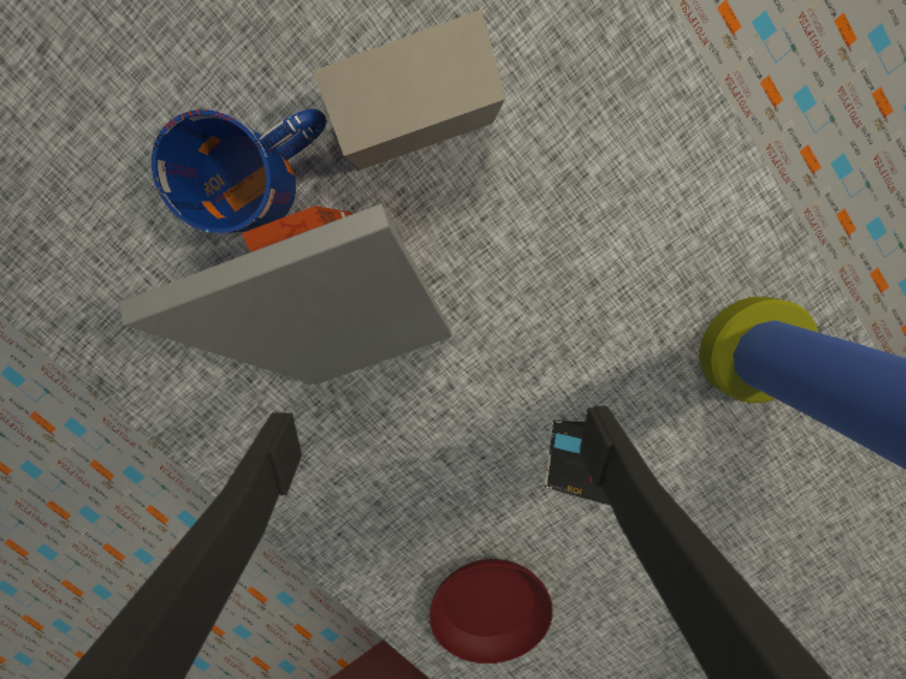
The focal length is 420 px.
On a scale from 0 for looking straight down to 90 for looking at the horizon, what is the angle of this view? around 15 degrees
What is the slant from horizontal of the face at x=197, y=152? around 86 degrees
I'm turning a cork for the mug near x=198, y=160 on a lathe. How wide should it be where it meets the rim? around 6.7 cm
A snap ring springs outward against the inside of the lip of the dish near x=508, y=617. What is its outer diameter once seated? around 11.7 cm
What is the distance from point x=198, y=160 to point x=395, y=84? around 15.7 cm
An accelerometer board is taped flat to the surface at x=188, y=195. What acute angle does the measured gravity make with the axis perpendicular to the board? around 88 degrees
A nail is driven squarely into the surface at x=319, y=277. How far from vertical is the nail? around 59 degrees
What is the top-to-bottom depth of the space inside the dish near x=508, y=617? around 1.9 cm
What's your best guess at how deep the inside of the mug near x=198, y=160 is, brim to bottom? around 5.0 cm
